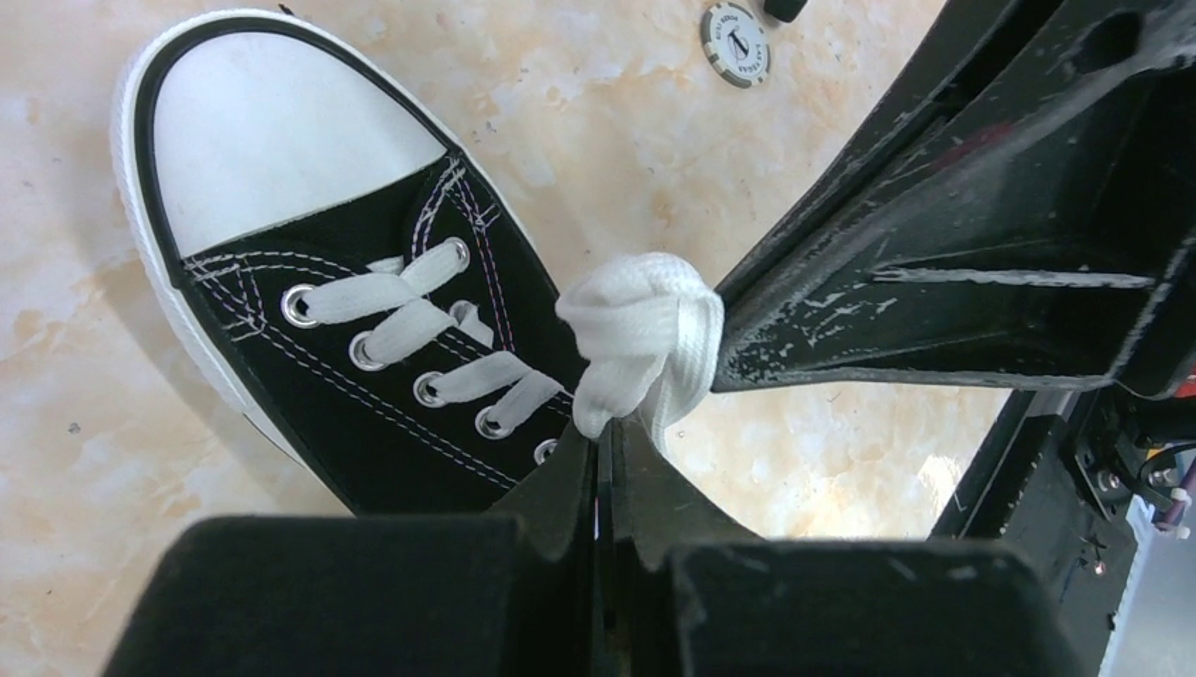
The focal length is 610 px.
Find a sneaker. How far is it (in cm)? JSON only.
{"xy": [354, 288], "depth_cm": 13.5}
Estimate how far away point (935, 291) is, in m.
0.12
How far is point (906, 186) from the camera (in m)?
0.10
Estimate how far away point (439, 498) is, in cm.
15.1
